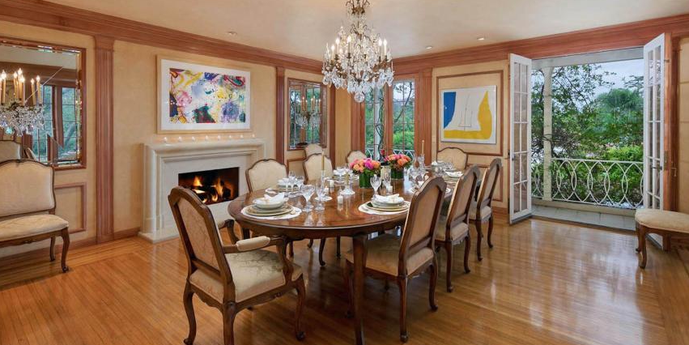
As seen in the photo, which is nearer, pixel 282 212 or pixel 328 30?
pixel 282 212

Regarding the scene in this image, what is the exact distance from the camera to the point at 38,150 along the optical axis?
374 centimetres

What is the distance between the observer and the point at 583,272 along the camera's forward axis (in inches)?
131

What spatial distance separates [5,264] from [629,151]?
7.93 meters

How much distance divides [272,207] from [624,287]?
278 centimetres

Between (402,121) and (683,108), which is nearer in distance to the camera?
(683,108)

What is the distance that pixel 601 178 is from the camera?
6.18 m

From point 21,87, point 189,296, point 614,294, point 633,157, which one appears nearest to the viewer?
point 189,296

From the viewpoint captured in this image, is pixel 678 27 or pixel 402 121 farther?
pixel 402 121

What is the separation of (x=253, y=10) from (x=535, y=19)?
9.64 ft

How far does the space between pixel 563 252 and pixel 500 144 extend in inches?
79.4

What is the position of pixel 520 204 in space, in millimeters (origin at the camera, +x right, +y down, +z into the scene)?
(2347, 428, 5175)

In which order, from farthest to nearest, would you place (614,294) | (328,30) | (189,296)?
(328,30), (614,294), (189,296)

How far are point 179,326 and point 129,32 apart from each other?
3333 mm

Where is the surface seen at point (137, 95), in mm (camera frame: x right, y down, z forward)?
(-2340, -863, 4415)

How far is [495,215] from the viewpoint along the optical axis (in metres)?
5.46

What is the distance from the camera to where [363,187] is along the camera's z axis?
131 inches

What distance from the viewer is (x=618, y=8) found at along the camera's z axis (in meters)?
3.77

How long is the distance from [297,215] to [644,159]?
13.6ft

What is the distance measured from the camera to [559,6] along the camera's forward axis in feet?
12.1

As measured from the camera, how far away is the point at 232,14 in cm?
399

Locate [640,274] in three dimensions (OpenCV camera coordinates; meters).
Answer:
(2.51, 0.86, 3.27)

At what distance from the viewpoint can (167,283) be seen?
10.3 feet
